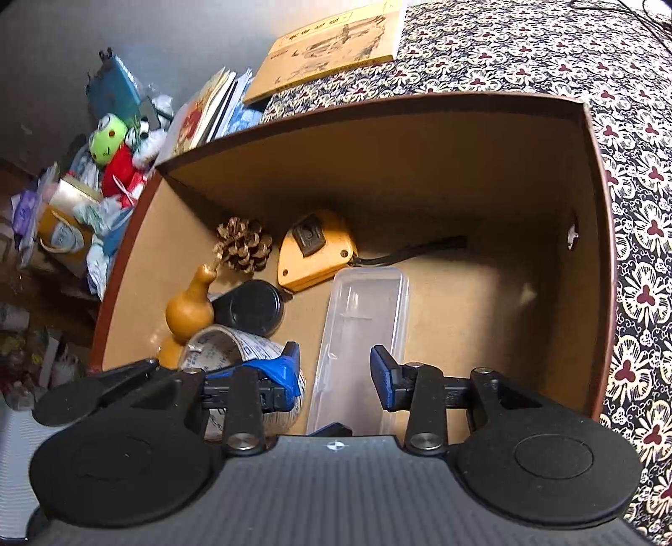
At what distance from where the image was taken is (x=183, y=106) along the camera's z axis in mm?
539

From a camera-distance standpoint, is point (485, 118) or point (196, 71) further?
point (196, 71)

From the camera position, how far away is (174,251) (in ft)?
0.911

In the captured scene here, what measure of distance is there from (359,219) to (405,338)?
0.097 meters

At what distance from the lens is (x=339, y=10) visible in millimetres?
383

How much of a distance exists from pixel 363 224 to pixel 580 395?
19.1cm

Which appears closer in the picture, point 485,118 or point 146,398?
point 146,398

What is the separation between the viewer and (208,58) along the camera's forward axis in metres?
0.511

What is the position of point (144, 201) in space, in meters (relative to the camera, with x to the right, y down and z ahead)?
(-0.175, -0.065, 0.242)

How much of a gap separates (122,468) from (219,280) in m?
0.286

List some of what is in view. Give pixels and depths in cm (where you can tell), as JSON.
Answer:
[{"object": "tape measure", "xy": [314, 252], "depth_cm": 23.4}, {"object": "box", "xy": [597, 261], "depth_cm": 8.3}, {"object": "clear case", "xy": [363, 324]}]

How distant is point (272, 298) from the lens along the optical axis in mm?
243

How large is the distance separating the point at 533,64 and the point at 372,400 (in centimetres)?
34.0

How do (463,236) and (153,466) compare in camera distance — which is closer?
(153,466)

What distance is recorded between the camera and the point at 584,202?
99 millimetres

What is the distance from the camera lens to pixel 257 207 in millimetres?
272

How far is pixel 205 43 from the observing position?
0.472 metres

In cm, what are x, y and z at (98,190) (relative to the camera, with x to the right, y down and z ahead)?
(-64.0, -22.4, 64.2)
